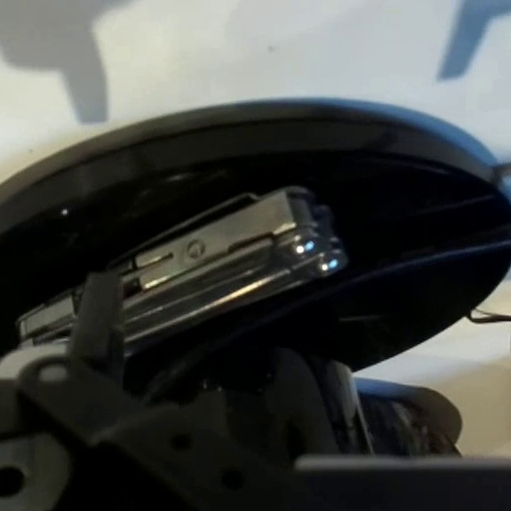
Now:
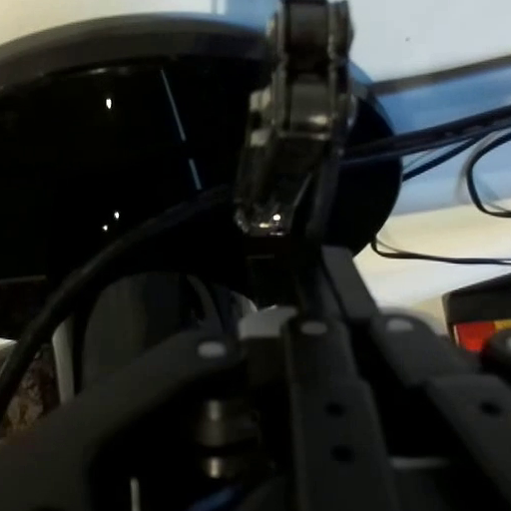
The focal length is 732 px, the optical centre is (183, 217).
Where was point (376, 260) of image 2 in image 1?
[465, 327]
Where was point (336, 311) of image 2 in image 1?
on the gripper
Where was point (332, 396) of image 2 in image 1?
on the gripper
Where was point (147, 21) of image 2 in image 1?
[260, 109]
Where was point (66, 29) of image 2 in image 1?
[170, 120]
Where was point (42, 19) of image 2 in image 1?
[144, 110]
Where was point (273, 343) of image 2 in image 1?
on the gripper
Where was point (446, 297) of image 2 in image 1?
out of view
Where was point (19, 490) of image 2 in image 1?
on the gripper
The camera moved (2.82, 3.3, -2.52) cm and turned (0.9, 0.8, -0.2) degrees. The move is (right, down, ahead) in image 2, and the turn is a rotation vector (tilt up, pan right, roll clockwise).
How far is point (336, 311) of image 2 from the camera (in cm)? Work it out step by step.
Same point in image 1: it moves with the camera, so can't triangulate
Depth by eye ≈ 13.6 cm
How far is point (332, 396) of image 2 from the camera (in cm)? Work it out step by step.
Same point in image 1: it moves with the camera, so can't triangulate
Depth by eye ≈ 10.0 cm
